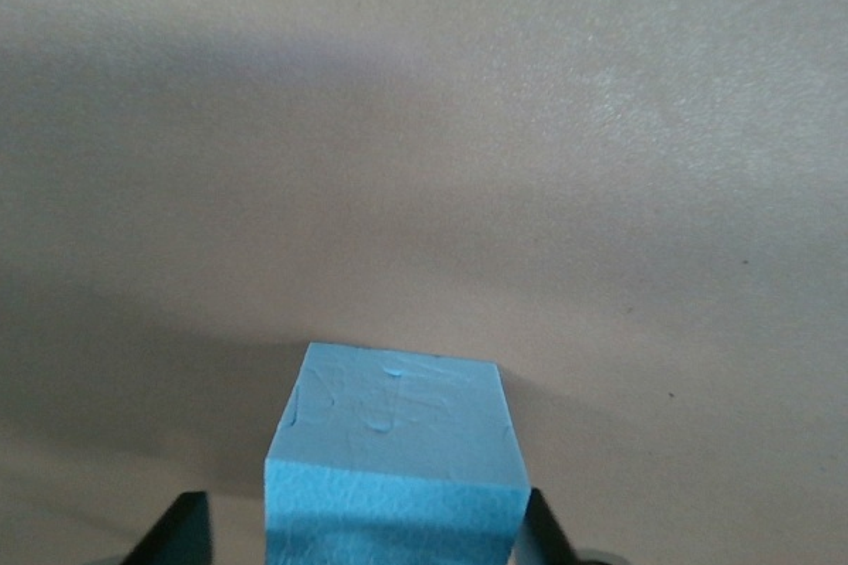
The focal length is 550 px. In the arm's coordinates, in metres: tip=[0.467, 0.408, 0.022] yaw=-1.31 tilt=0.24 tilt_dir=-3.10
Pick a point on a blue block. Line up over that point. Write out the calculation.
Blue block: pixel (392, 507)
Going straight down, the gripper lands at: (362, 504)
Error right in the image ≈ 0.011 m
Error up in the image ≈ 0.030 m
Image right, in the arm's axes = (cos(yaw), sin(yaw)) = (cos(-1.31), sin(-1.31)) = (0.258, -0.966)
Image up, in the arm's axes = (-sin(yaw), cos(yaw)) = (0.966, 0.258)
Move = error right · image right + error up · image up = 0.011 · (0.258, -0.966) + 0.030 · (0.966, 0.258) = (0.032, -0.003) m
Target = tip + move = (0.467, 0.408) + (0.032, -0.003) = (0.499, 0.405) m
Distance to move = √(0.032² + (-0.003)²) = 0.032 m
Lined up already (within 0.02 m)? 0.032 ≥ 0.02, so no
